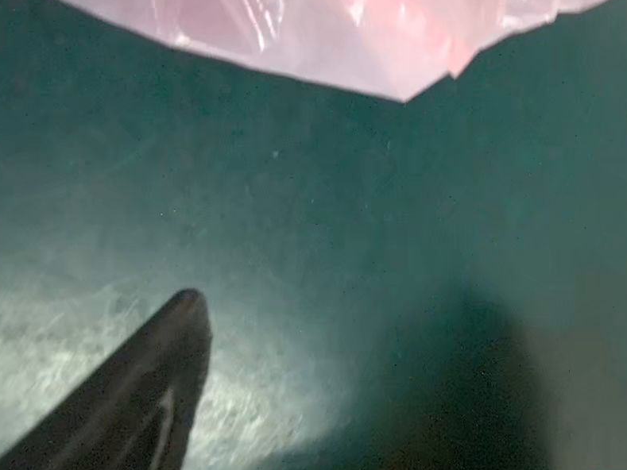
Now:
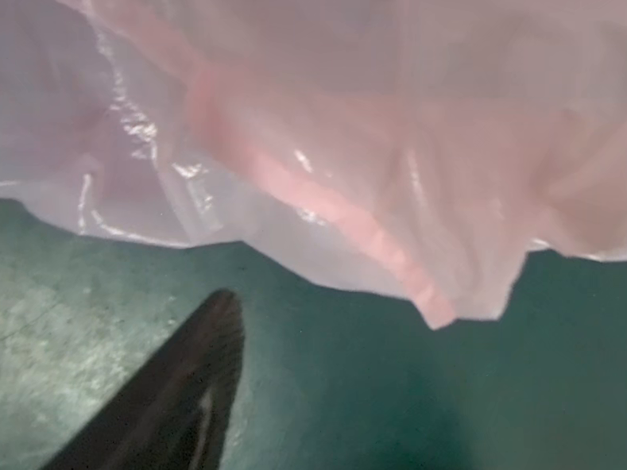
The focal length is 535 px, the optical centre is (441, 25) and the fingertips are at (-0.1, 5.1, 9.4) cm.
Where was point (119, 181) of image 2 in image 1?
[192, 1]
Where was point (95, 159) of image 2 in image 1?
out of view
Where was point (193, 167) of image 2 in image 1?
out of view
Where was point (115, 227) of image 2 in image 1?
[195, 40]
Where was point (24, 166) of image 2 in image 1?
out of view
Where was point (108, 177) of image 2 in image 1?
out of view
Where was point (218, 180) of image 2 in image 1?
out of view
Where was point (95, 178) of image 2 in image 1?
out of view
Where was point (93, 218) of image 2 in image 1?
[178, 34]
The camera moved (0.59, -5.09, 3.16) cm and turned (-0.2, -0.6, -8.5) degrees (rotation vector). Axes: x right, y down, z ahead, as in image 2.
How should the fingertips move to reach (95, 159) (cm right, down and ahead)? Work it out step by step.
Match in image 1: out of view, so can't triangulate
Depth ≈ 13.4 cm
Right of the camera ≈ -8.7 cm
Down from the camera ≈ 3.2 cm
From the fingertips = (right, down, depth) − fingertips = (-8.7, 3.2, 13.4) − (-0.1, 5.1, 9.4) = (-8.6, -1.9, 4.0) cm
Between the fingers? no
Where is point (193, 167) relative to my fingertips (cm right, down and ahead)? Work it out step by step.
Match in image 1: out of view, so can't triangulate
Depth ≈ 14.0 cm
Right of the camera ≈ -6.5 cm
Down from the camera ≈ 3.5 cm
From the fingertips = (right, down, depth) − fingertips = (-6.5, 3.5, 14.0) − (-0.1, 5.1, 9.4) = (-6.4, -1.6, 4.6) cm
Between the fingers? no
